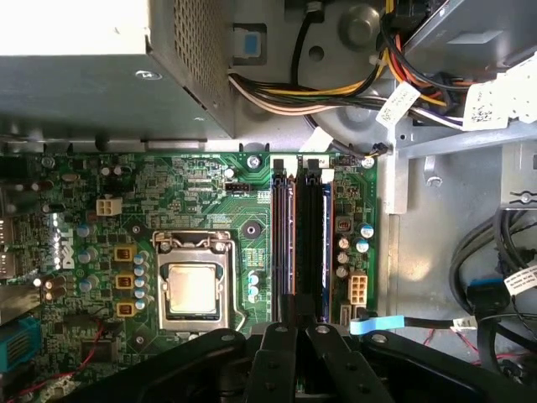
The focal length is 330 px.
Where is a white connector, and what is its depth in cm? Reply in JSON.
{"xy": [357, 290], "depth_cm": 20.6}
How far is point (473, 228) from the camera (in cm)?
23.0
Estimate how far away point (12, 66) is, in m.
0.07
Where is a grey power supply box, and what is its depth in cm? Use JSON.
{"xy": [84, 75], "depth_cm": 8.2}
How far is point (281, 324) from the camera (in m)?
0.12
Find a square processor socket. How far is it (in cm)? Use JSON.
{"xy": [190, 290], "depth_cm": 21.3}
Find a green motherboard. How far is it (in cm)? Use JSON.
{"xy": [210, 194], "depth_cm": 21.3}
